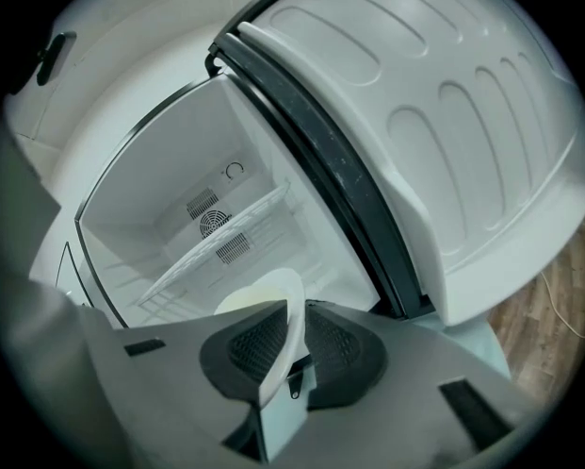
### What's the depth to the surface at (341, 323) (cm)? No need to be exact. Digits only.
7

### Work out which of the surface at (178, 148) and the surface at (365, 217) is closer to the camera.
surface at (365, 217)

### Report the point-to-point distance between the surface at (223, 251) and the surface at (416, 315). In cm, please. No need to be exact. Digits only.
41

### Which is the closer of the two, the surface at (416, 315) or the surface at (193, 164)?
surface at (416, 315)

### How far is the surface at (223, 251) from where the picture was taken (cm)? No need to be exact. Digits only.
35

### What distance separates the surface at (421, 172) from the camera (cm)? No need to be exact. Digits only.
9

